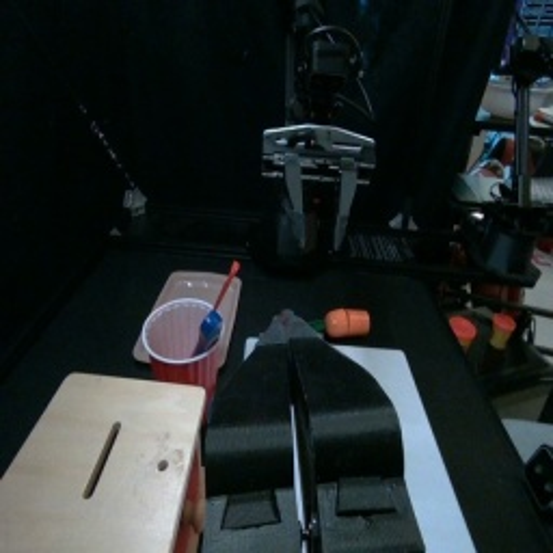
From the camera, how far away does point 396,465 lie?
7.1 cm

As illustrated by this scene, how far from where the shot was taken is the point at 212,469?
0.07 meters

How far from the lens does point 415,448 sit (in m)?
0.07

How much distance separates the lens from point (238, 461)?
0.07 metres

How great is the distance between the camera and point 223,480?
7.0cm
